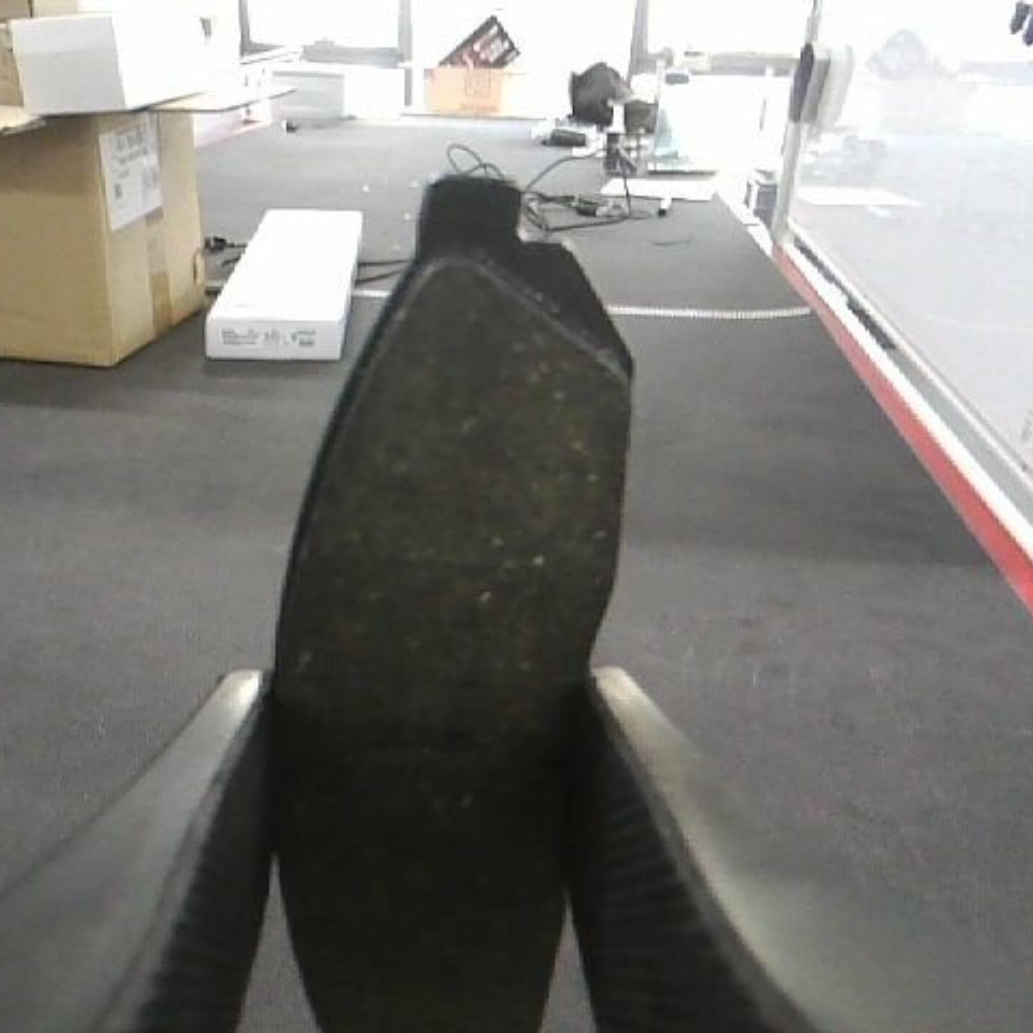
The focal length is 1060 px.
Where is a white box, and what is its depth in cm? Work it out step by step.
Pixel: (280, 306)
Edges: (227, 283), (352, 285)
Apparent span = sqrt((352 - 227)**2 + (285 - 283)**2) = 125 px
Physical span ~ 14.2 cm
Depth = focal length * physical span / apparent span = 1060 * 14.2 / 125 = 120.4 cm
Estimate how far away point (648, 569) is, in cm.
72.7
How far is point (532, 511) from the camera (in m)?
0.11
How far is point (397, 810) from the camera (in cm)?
11.8
